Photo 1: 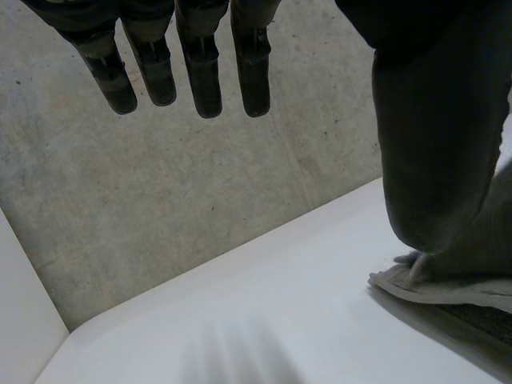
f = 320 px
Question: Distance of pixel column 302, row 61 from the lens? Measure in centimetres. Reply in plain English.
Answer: Along the camera's viewing axis, pixel column 302, row 61 is 70.9 cm out.

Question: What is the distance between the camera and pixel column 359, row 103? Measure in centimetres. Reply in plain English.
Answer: From the viewpoint of this photo, pixel column 359, row 103 is 74.7 cm away.

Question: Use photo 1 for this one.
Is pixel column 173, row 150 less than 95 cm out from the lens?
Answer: Yes

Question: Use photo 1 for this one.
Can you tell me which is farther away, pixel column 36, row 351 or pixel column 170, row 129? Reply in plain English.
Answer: Of pixel column 36, row 351 and pixel column 170, row 129, the one sitting further away is pixel column 170, row 129.

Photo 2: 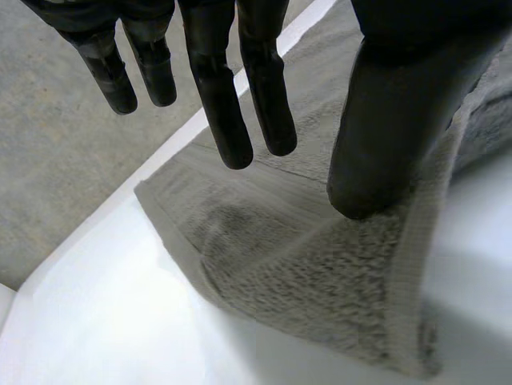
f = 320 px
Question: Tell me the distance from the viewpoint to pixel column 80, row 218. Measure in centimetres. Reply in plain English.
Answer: In this image, the depth of pixel column 80, row 218 is roughly 59.7 cm.

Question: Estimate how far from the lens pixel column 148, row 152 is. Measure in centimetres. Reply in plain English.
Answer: From where the picture was taken, pixel column 148, row 152 is about 63.5 cm away.

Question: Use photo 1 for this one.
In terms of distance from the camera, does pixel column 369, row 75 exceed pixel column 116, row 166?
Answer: Yes

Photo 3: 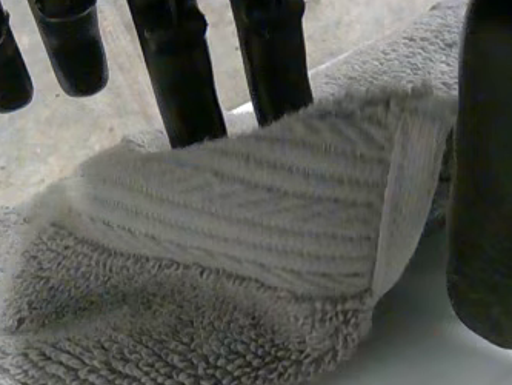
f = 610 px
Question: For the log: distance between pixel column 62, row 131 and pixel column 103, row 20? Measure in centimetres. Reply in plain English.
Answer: Pixel column 62, row 131 and pixel column 103, row 20 sit about 11.3 cm from each other.

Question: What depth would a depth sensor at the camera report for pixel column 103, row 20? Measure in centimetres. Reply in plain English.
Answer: Pixel column 103, row 20 is at a depth of 60.4 cm.

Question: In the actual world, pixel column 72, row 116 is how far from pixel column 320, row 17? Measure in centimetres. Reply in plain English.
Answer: Pixel column 72, row 116 and pixel column 320, row 17 sit about 29.0 cm from each other.

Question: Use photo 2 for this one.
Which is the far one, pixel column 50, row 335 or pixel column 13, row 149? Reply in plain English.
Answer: Between pixel column 50, row 335 and pixel column 13, row 149, the one lying at greater depth is pixel column 13, row 149.

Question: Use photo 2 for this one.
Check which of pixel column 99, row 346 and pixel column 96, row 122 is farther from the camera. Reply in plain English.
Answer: Of pixel column 99, row 346 and pixel column 96, row 122, the more distant from the viewpoint is pixel column 96, row 122.

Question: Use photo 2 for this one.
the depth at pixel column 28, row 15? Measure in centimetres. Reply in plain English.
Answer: Pixel column 28, row 15 appears at a camera distance of 50.7 cm.

